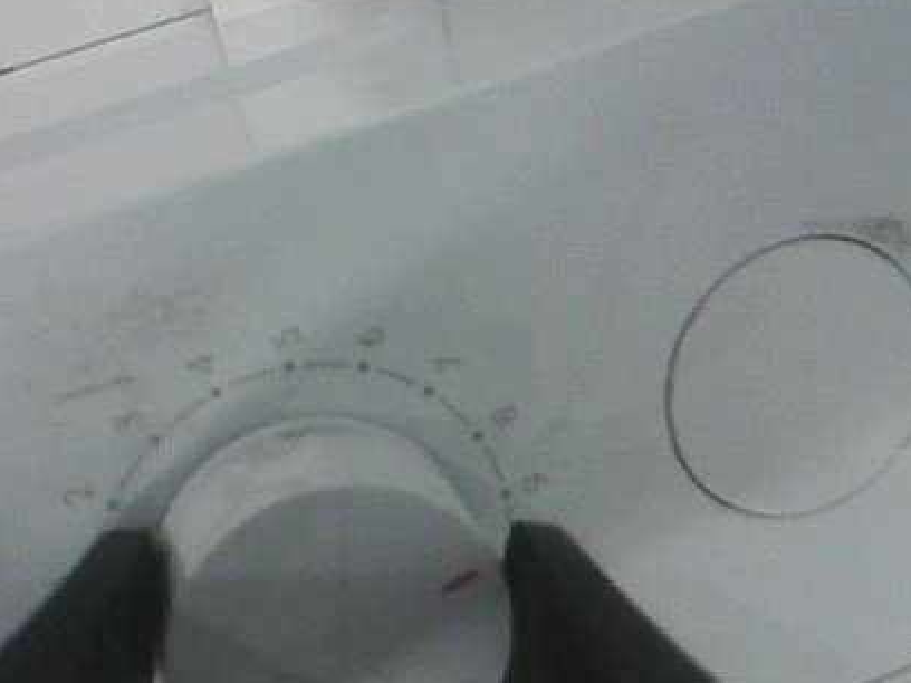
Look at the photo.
the round white button range from camera = 13.5 centimeters
width of the round white button = 3.5 centimeters
